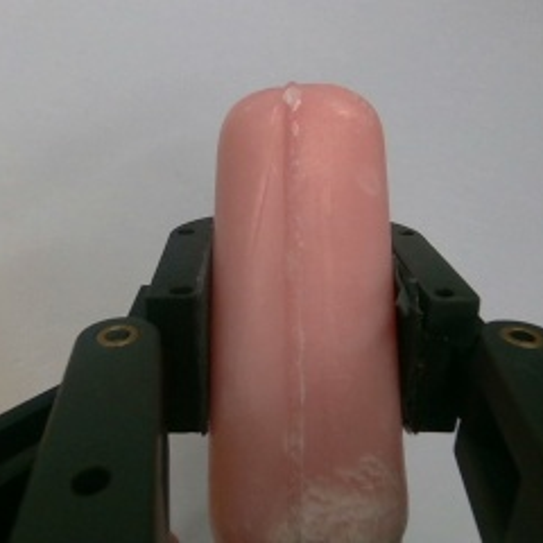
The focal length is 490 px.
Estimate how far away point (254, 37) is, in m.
0.246
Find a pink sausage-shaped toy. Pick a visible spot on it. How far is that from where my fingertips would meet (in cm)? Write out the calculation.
Where the fingertips would meet: at (282, 250), depth: about 10.8 cm
Pink sausage-shaped toy: at (308, 485), depth: about 7.2 cm
Forward = object depth - fingertip depth = 7.2 - 10.8 = -3.6 cm
Right of the fingertips: about 0.2 cm
Down from the fingertips: about 3.6 cm
Distance = sqrt(forward^2 + right^2 + down^2) = sqrt((-3.6)^2 + 0.2^2 + 3.6^2) = 5.1 cm
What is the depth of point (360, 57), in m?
0.251
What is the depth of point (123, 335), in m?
0.078
